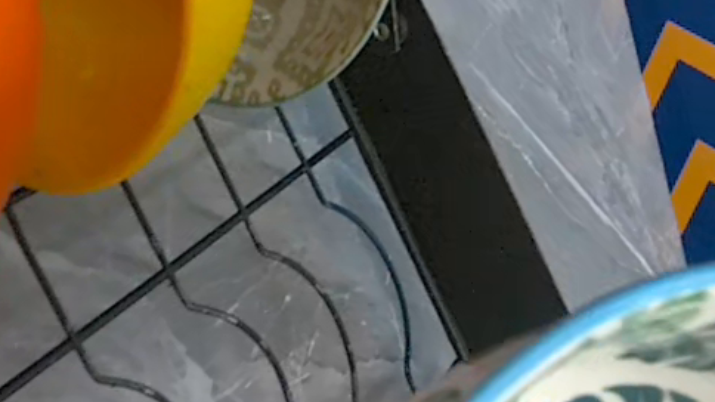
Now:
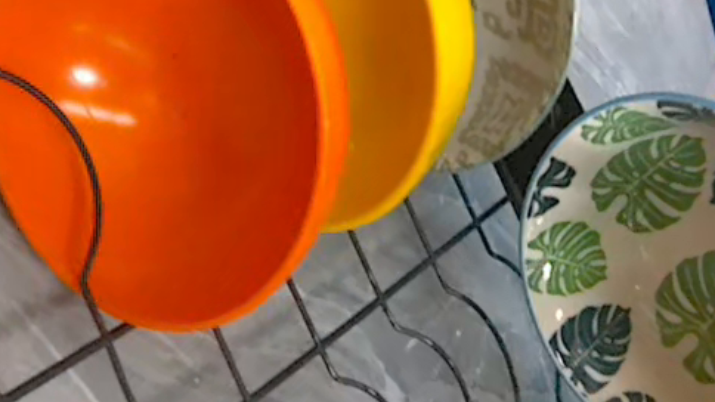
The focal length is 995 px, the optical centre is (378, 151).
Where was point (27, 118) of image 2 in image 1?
out of view
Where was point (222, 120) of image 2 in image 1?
out of view
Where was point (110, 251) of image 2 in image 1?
out of view
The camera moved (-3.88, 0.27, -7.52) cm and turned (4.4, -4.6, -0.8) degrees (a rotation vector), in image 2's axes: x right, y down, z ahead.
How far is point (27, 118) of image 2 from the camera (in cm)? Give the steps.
In image 1: out of view, so can't triangulate
Depth by eye ≈ 27.8 cm
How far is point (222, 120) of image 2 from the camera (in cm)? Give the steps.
In image 1: out of view, so can't triangulate
Depth by eye ≈ 27.5 cm
